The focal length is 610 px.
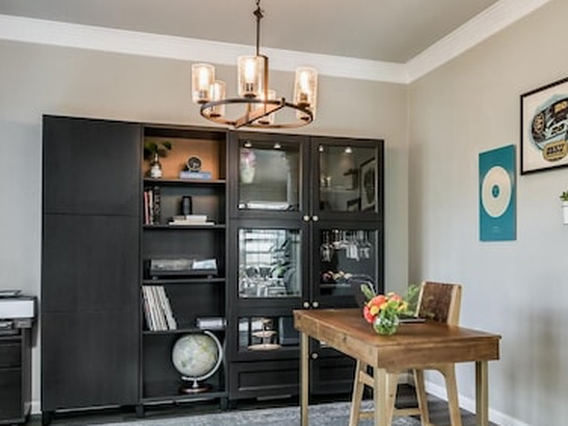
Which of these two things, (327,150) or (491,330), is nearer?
(491,330)

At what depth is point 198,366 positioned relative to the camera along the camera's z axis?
4.58 metres

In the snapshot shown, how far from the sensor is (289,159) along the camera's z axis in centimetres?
481

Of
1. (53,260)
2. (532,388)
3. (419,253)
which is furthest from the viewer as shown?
(419,253)

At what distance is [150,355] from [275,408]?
3.48 ft

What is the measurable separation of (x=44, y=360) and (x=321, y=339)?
82.4 inches

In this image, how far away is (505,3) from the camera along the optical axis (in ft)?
12.7

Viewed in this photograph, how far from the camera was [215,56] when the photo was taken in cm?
496

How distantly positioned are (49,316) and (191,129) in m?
1.62

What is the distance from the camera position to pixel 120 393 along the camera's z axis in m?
4.32

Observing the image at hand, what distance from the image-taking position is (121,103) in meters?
4.81

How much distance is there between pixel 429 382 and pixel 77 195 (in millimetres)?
3005

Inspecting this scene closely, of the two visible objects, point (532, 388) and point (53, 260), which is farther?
point (53, 260)

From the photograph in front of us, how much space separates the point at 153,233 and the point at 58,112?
1082 millimetres

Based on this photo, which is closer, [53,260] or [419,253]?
[53,260]

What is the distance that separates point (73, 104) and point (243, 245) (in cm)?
159

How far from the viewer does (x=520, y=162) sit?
374cm

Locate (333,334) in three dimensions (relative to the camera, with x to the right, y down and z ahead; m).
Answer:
(0.24, 0.59, 2.92)

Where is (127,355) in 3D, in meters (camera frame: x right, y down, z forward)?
(-1.07, 0.99, 4.35)

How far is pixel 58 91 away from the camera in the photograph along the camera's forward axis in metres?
4.70

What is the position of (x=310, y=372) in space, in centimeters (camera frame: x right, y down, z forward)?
(20, 122, 463)

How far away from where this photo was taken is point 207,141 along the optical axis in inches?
196

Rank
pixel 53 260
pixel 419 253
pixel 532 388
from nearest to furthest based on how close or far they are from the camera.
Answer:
pixel 532 388
pixel 53 260
pixel 419 253
